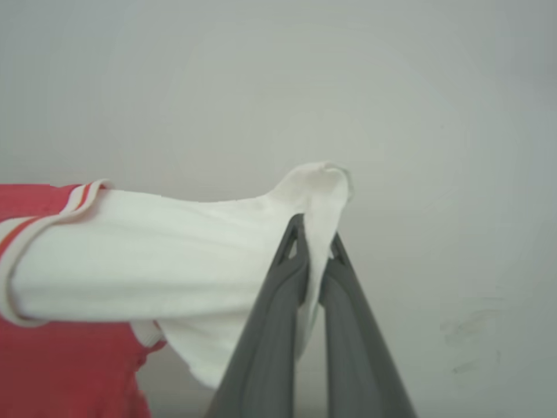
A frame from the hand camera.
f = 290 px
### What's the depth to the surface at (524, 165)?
33.0cm

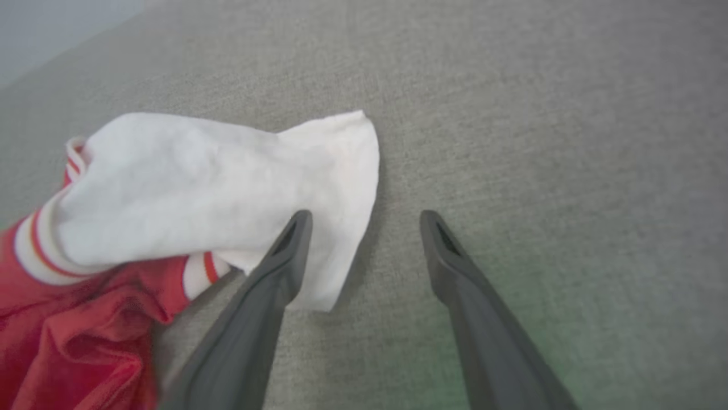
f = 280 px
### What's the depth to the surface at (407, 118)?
12.2cm

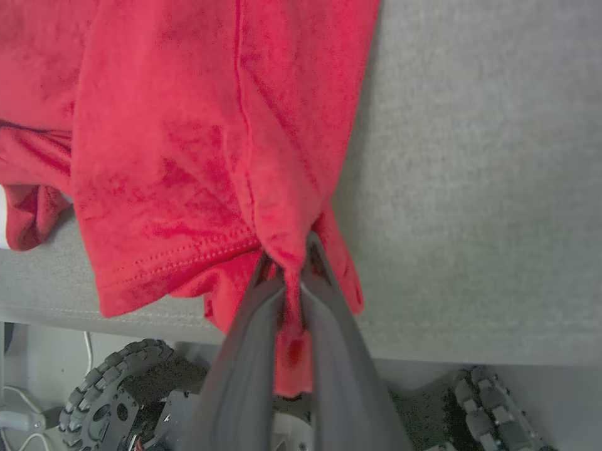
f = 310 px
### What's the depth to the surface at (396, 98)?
11.1cm

